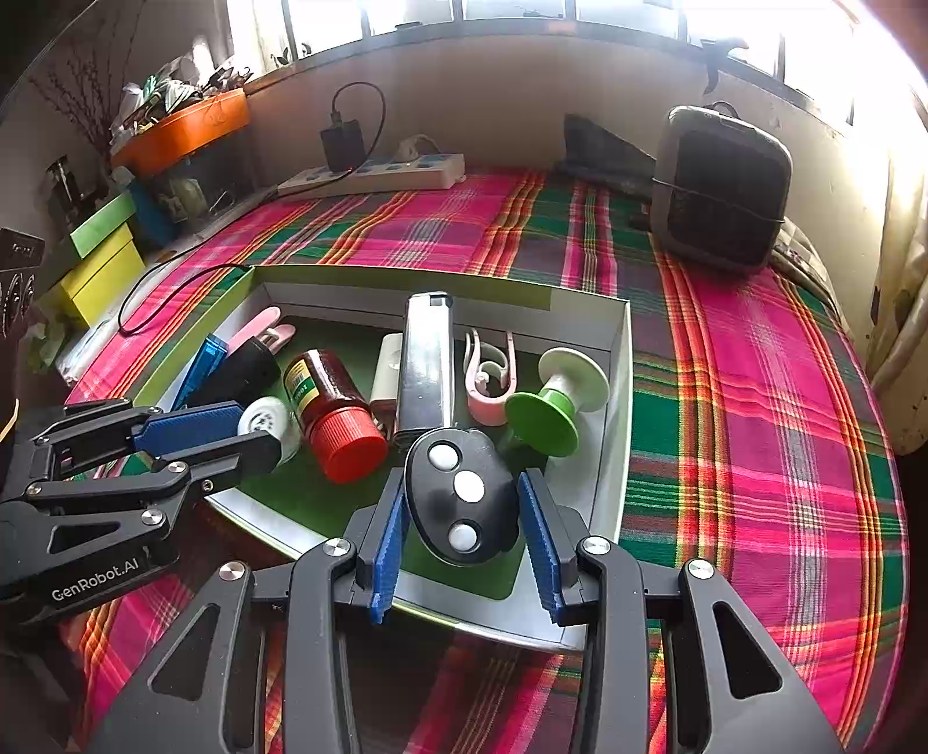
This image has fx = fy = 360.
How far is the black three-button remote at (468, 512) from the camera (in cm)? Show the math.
Physical size ≈ 4.6 cm
Edges: (434, 430), (488, 560)
Size in pixels = sqrt((488 - 434)^2 + (560 - 430)^2) = 141 px
Depth = focal length * physical size / size in pixels = 360 * 4.6 / 141 = 11.7 cm
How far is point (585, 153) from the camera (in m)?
0.35
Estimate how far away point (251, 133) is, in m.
0.43
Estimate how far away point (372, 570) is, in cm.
7.2
